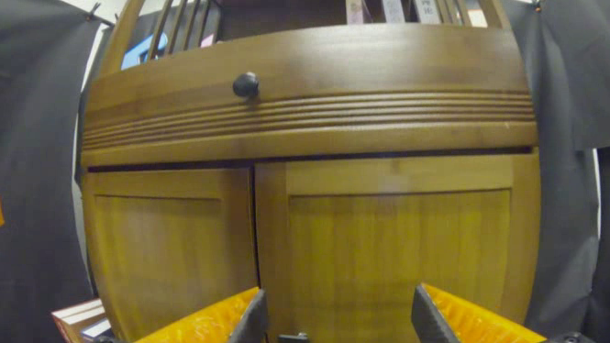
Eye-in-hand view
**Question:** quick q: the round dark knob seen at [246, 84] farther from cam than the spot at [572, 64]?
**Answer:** nope

